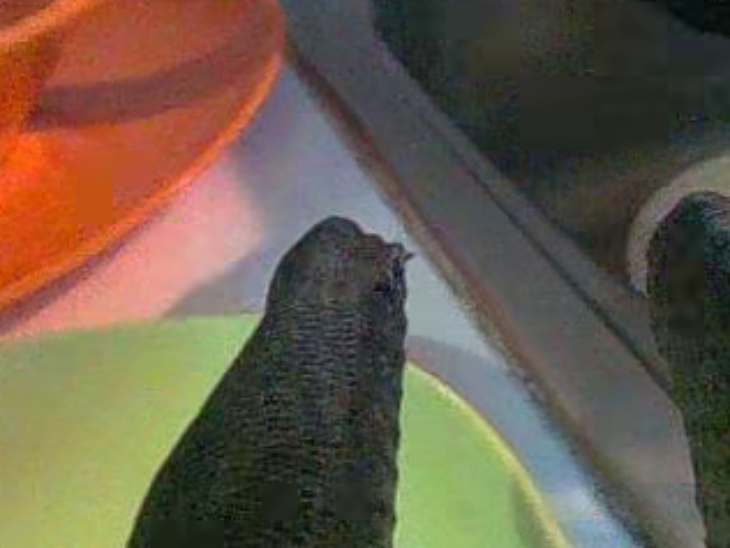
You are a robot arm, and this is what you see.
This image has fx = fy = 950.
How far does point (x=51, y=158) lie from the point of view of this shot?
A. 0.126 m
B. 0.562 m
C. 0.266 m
C
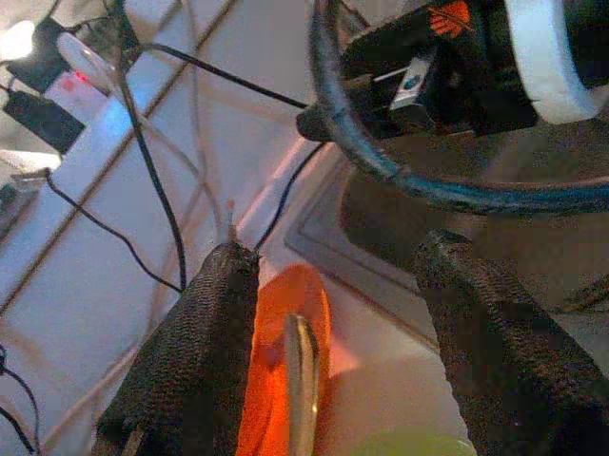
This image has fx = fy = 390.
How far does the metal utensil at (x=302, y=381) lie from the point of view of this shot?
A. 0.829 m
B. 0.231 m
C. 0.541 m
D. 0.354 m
B
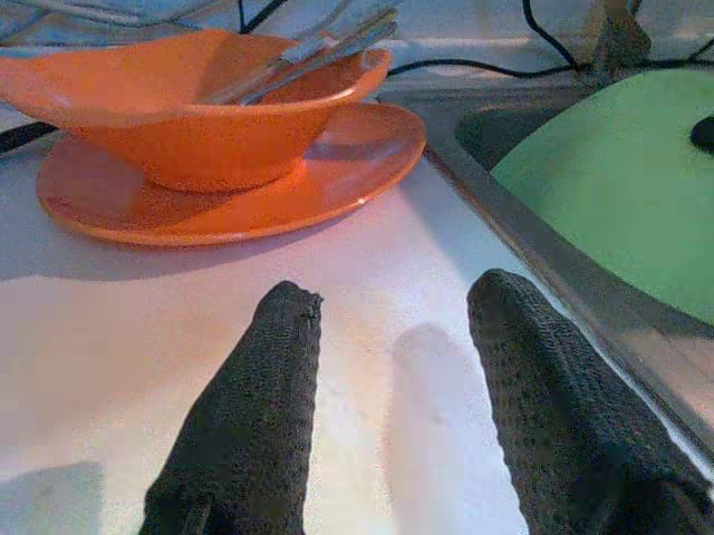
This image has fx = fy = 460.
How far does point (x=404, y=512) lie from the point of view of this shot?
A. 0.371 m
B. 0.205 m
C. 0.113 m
C
